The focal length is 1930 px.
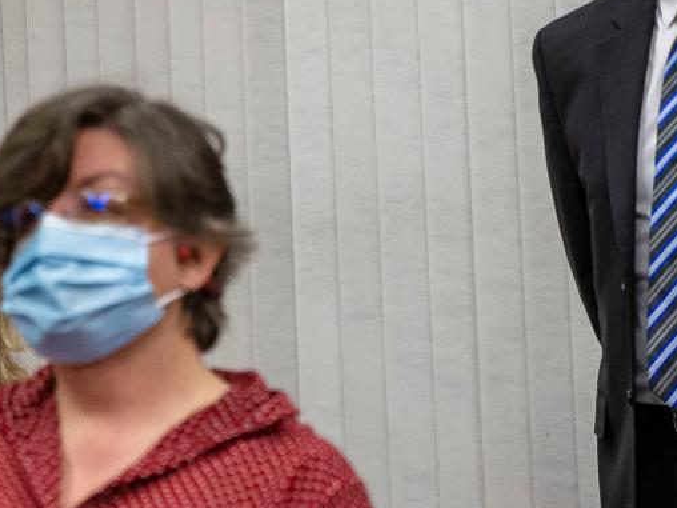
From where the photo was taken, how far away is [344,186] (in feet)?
14.7

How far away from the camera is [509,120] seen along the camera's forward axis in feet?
14.3

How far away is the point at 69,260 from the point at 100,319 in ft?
0.23

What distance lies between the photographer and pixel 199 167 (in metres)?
2.12

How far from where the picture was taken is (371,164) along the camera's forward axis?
446 cm

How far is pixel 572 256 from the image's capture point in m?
3.27

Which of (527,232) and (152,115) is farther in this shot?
(527,232)

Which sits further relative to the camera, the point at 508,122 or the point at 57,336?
the point at 508,122

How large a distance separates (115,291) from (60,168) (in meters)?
0.15

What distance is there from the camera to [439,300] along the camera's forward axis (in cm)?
438

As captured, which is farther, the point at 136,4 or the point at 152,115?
the point at 136,4

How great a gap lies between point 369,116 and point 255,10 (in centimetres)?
40

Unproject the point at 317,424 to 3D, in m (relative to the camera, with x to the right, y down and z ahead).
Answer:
(-0.05, 0.40, 4.50)

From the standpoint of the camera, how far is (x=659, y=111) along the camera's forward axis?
2886 mm

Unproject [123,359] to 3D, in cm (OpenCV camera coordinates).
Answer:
(-24, 12, 212)

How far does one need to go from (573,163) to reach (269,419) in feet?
3.99

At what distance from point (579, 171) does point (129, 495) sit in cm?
126

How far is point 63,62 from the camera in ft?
15.8

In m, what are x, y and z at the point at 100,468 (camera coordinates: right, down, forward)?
(-0.26, 0.23, 2.08)

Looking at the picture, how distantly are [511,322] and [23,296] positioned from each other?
236 cm

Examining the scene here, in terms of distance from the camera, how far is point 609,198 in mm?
2910
